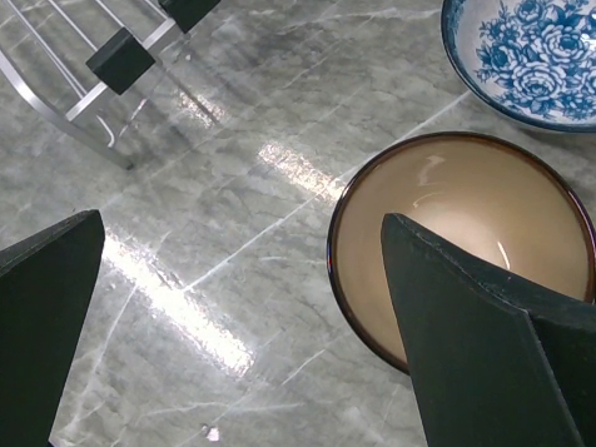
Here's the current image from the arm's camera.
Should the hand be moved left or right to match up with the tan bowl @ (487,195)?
Right
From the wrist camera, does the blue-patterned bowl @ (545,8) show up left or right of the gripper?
Right
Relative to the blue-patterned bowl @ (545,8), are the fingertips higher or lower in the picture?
Lower
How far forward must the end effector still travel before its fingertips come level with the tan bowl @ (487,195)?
~62 millimetres
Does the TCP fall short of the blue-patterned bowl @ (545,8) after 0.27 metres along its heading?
No
